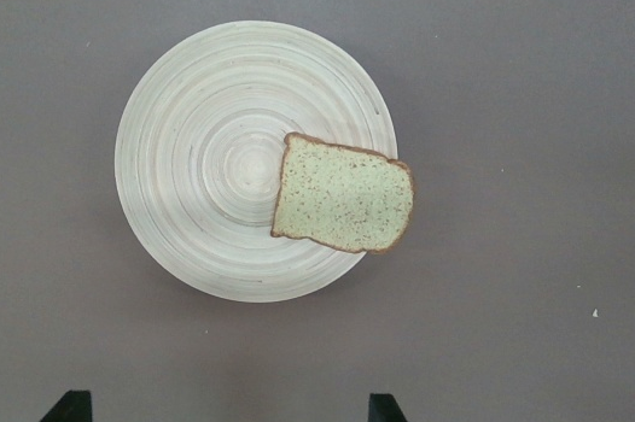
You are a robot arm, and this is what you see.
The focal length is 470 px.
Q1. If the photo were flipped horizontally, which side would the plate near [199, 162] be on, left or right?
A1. Right.

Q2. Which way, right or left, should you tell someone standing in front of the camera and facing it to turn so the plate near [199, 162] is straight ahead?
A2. Right.

